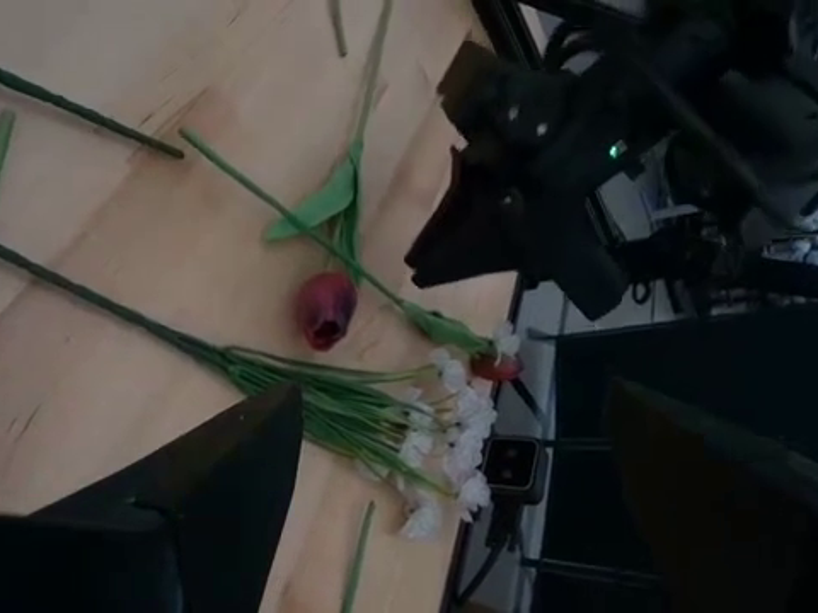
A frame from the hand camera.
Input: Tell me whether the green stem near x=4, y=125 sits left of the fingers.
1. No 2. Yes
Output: 2.
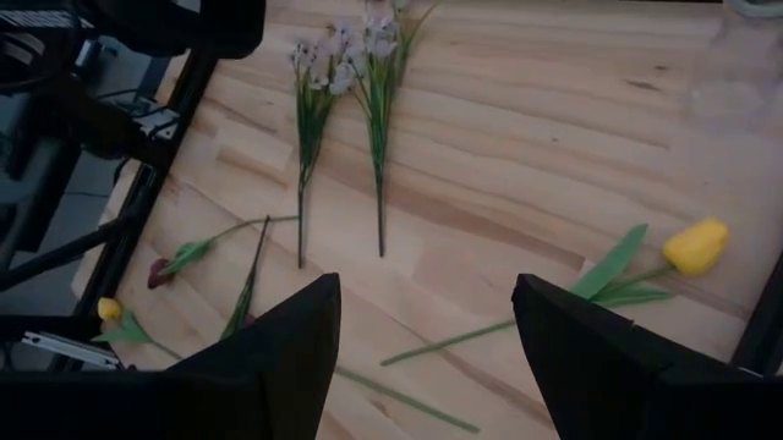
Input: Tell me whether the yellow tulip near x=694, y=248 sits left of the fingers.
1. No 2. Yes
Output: 1.
